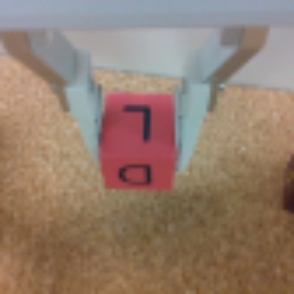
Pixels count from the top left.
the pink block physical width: 1.3 inches
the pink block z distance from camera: 6.8 inches
